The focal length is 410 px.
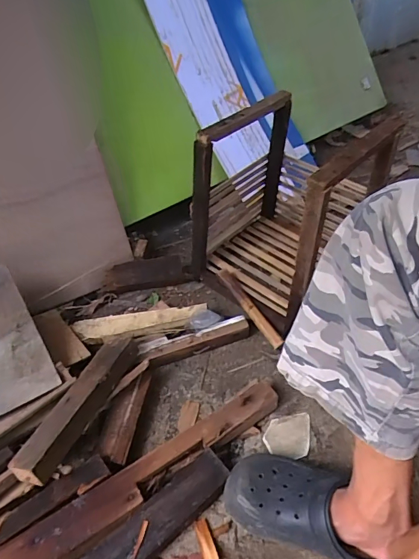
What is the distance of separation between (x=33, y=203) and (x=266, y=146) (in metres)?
0.678

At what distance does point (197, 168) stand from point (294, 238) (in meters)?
0.399

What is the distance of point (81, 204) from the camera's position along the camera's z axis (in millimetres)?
901

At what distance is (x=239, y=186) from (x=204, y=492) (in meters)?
0.652

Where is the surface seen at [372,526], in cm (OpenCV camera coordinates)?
(20.5, 31.1, 51.2)

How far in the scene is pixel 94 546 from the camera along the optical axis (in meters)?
0.577

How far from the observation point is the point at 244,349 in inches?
33.43

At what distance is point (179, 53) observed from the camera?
1.045m

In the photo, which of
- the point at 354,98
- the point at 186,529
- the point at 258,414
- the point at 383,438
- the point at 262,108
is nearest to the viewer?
the point at 383,438

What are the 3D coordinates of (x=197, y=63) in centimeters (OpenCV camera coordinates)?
(-3.2, -56.6, 106.9)

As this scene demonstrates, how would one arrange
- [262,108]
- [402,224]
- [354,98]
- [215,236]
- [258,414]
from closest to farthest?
[402,224], [258,414], [262,108], [215,236], [354,98]

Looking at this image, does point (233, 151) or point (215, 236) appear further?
point (233, 151)

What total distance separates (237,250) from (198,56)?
1.688ft

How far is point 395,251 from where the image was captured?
356 millimetres

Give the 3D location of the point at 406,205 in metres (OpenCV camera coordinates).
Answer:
(0.173, -0.065, 0.358)

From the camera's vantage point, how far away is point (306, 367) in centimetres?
51.0

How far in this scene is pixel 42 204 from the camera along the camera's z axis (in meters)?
0.855

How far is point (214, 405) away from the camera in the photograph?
0.774 meters

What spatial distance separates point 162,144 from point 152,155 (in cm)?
5.3

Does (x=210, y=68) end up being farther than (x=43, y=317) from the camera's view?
Yes

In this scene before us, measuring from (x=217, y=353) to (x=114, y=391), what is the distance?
0.229 meters

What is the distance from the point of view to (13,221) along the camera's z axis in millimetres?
834

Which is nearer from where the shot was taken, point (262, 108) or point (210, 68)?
point (262, 108)
